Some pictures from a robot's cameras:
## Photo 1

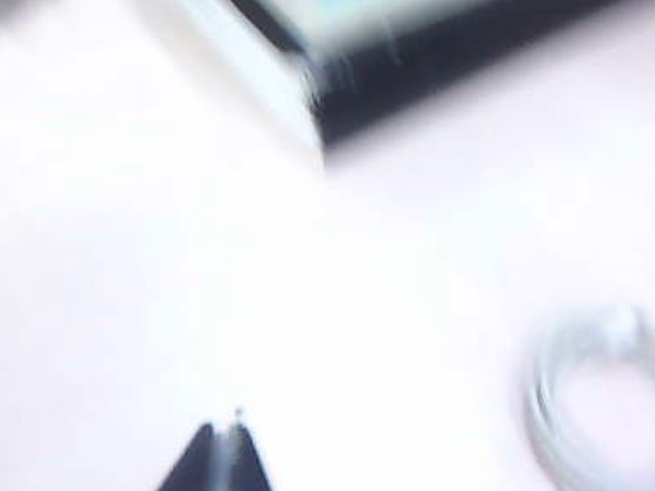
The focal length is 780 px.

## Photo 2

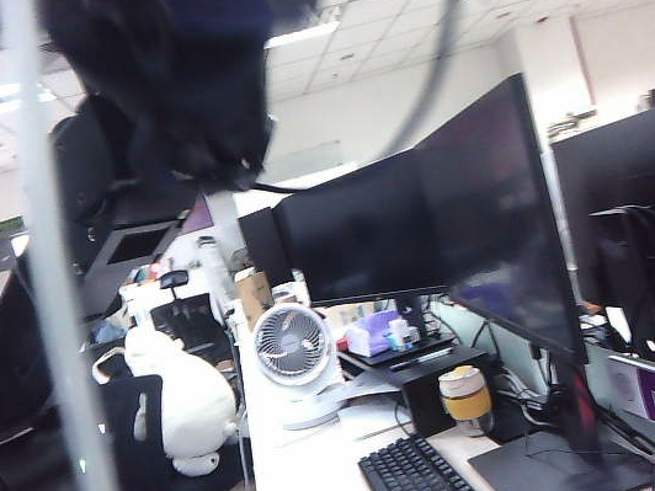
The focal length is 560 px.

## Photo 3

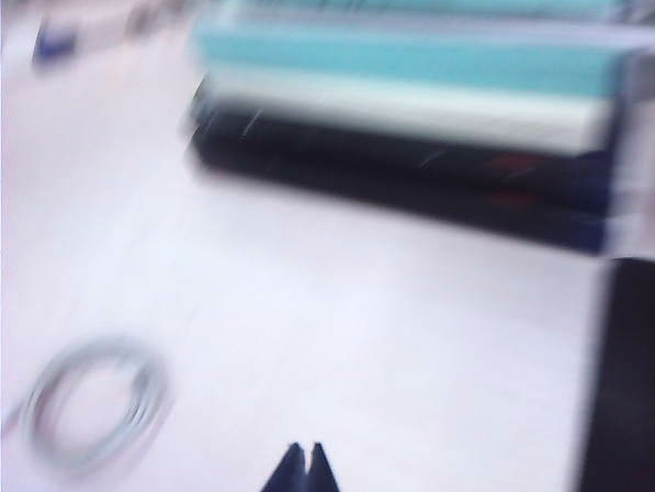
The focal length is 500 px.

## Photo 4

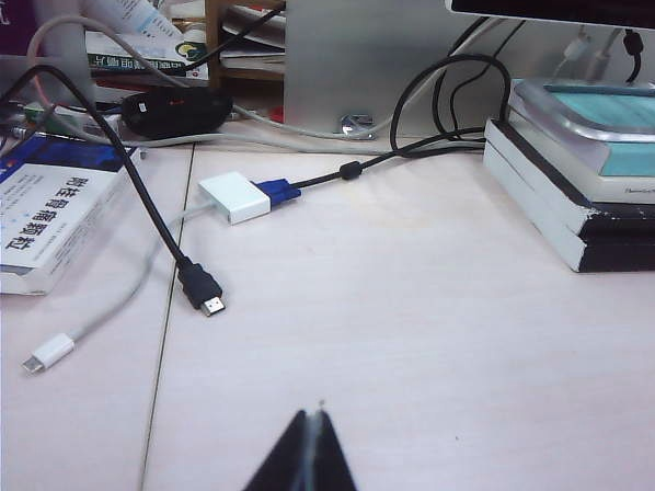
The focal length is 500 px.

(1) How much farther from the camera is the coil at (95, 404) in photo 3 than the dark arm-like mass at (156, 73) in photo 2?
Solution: 15.1 centimetres
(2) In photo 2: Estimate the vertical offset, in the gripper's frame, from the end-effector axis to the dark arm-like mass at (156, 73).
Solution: 4.7 centimetres up
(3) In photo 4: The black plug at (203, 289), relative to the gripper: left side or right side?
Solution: Left
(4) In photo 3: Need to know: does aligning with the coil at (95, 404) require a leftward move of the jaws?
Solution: Yep
